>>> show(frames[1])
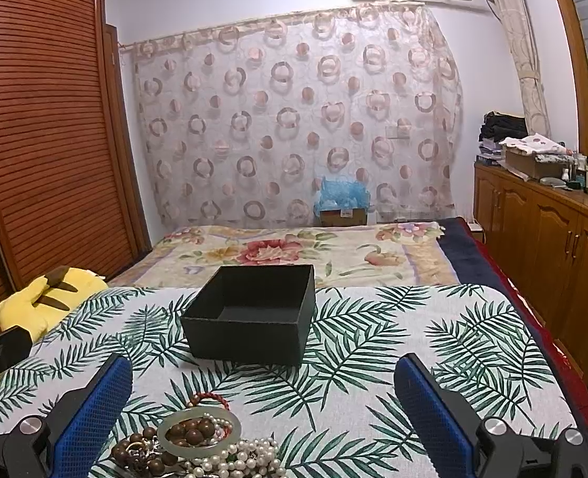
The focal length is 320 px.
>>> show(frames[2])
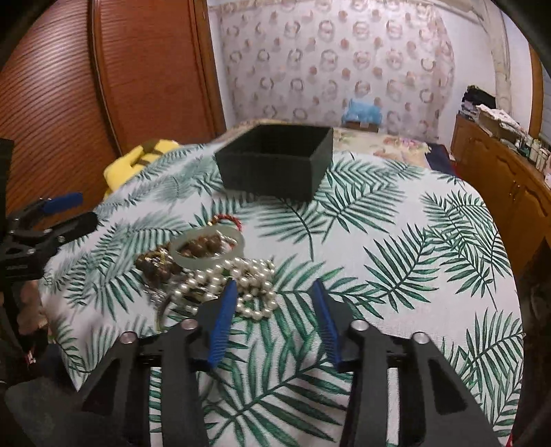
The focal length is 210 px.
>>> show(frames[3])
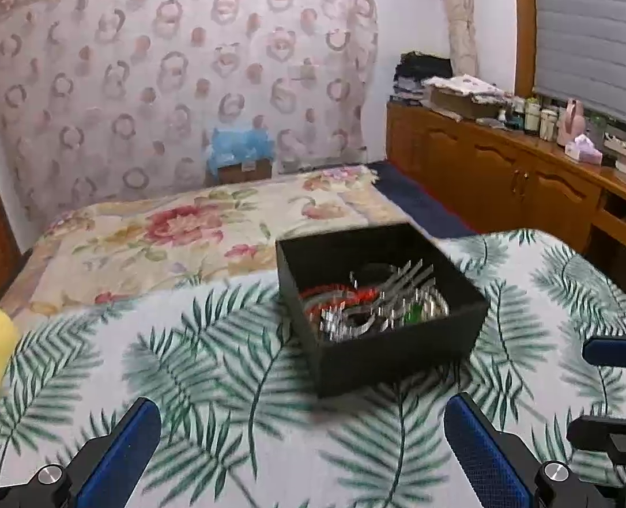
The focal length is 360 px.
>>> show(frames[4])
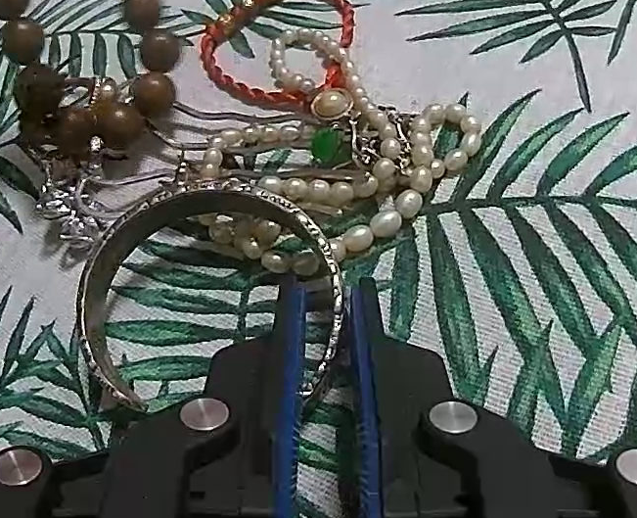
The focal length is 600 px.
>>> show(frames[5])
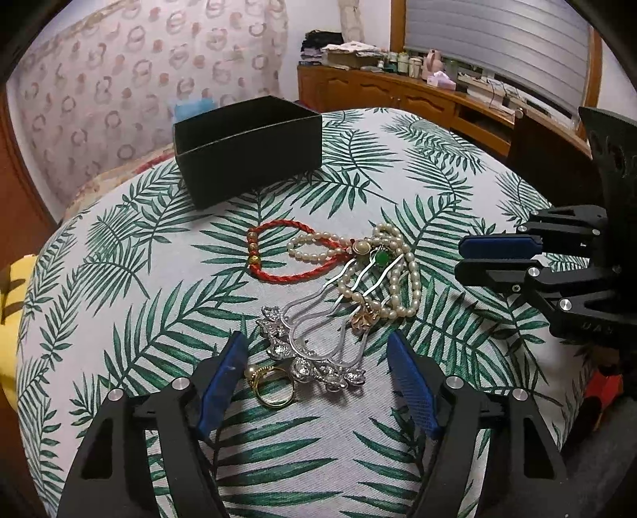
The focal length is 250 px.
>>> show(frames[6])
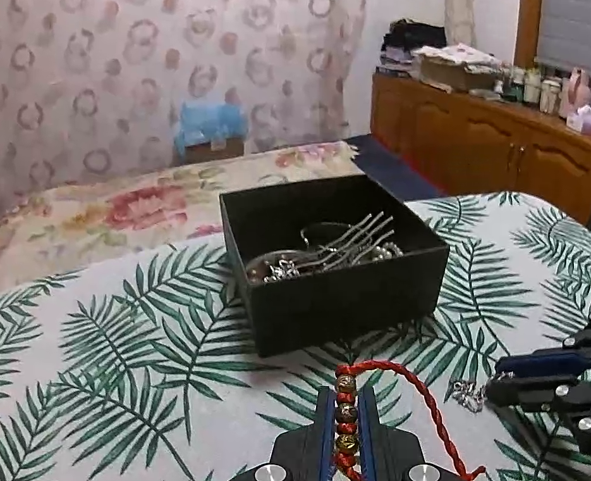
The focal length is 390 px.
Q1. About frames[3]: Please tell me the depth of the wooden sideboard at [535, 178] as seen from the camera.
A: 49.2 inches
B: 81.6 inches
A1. A

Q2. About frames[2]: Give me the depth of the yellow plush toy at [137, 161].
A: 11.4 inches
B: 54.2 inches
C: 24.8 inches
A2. C

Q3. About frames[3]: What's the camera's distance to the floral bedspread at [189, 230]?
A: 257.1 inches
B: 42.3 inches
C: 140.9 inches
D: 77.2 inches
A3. B

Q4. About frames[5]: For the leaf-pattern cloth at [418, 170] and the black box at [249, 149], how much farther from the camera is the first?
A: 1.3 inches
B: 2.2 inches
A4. B

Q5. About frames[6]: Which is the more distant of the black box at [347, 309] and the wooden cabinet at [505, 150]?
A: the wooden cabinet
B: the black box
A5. A

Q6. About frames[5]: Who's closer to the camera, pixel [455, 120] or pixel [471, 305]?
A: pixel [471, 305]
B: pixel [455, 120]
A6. A

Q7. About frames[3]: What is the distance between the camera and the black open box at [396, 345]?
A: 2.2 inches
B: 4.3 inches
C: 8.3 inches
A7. C

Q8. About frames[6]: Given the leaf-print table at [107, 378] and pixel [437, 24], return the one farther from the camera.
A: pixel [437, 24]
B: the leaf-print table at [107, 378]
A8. A

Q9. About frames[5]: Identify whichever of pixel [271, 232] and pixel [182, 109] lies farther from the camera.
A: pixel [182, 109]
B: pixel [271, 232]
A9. A

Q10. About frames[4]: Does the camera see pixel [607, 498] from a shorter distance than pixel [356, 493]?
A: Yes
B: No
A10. A

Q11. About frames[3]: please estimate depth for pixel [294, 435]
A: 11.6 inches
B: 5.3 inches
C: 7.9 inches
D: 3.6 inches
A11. C

